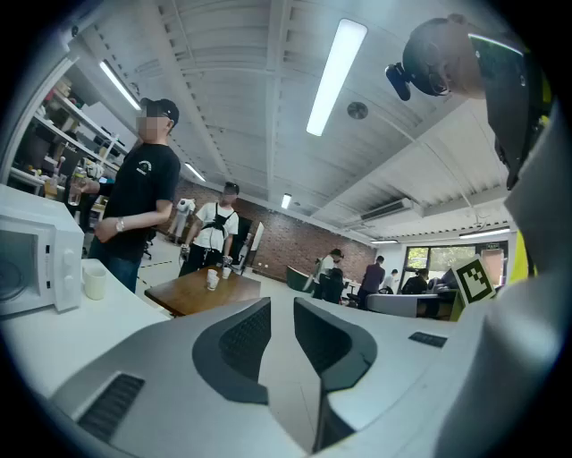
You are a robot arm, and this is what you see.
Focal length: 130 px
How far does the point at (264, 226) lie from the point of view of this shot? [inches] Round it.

183 in.

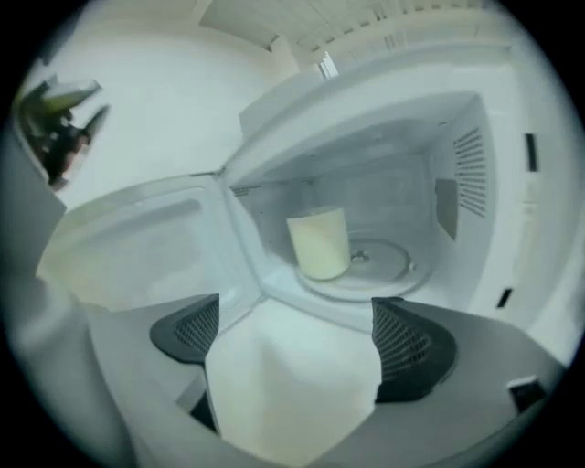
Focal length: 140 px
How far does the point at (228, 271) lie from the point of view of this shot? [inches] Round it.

9 in.

